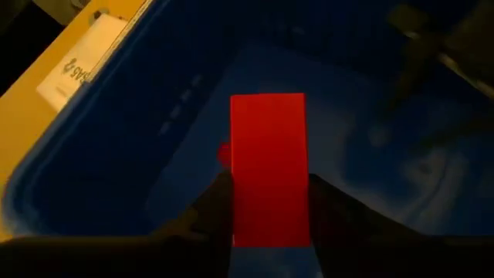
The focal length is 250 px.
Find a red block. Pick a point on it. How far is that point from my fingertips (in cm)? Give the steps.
Where the fingertips would meet: at (272, 185), depth ≈ 11.0 cm
Red block: at (268, 147), depth ≈ 10.3 cm
Forward = object depth - fingertip depth = 10.3 - 11.0 = -0.7 cm
Right of the fingertips ≈ -0.2 cm
Down from the fingertips ≈ -1.7 cm
Distance = √(forward² + right² + down²) = √((-0.7)² + (-0.2)² + (-1.7)²) = 1.8 cm
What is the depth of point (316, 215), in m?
0.089
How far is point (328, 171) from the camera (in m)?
0.380
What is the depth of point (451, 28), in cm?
22.7
